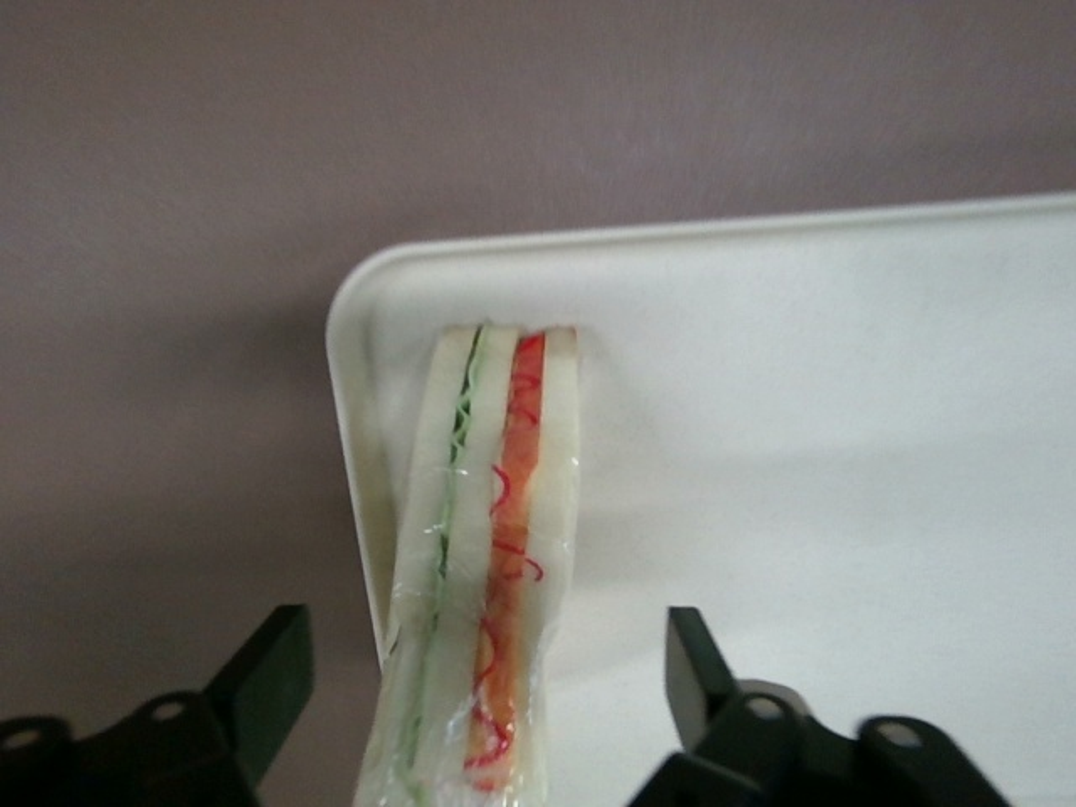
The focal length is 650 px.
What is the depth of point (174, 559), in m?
0.258
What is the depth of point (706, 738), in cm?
10.0
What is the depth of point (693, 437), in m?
0.241
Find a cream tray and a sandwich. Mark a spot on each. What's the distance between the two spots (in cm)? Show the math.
Cream tray: at (807, 387), depth ≈ 23.5 cm
Sandwich: at (488, 555), depth ≈ 18.0 cm
Offset across the image ≈ 12.1 cm
Depth offset = 23.5 - 18.0 = 5.5 cm
Total distance = sqrt(offset across the image^2 + depth offset^2) = sqrt(12.1^2 + 5.5^2) = 13.3 cm
